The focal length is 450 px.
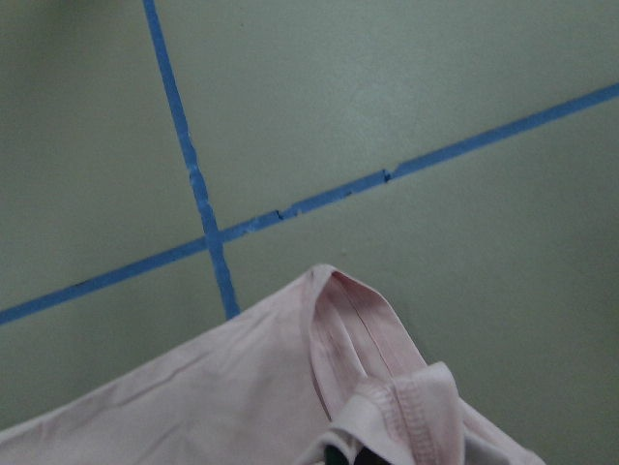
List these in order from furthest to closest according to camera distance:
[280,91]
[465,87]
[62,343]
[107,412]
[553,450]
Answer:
[280,91], [465,87], [62,343], [107,412], [553,450]

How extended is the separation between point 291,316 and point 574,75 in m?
0.27

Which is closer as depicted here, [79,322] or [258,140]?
[79,322]

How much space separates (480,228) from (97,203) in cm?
26.9

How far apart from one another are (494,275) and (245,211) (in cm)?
16.8

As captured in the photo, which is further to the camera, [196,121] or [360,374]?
[196,121]

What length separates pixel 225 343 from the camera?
27.4 centimetres

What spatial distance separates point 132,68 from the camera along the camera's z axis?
0.38 meters

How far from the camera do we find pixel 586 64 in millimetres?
325

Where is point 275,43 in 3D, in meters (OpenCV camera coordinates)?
(-0.030, -0.156, 0.372)

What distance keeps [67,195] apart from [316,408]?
9.48 inches

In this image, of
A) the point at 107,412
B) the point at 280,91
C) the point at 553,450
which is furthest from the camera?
the point at 280,91

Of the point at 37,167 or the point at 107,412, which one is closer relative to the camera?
the point at 107,412

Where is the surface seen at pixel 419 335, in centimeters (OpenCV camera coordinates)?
(6.4, 6.2, 26.3)

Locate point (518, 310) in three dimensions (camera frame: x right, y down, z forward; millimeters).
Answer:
(122, 46, 262)

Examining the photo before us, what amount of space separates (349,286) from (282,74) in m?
0.18

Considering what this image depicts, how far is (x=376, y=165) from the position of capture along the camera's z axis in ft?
1.03

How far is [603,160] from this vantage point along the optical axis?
0.29 metres

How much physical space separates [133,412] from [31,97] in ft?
0.94

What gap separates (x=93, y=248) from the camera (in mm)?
315

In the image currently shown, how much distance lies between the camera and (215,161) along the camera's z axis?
332 millimetres

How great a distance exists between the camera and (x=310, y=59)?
36.0 centimetres

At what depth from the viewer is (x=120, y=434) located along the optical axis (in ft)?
0.86
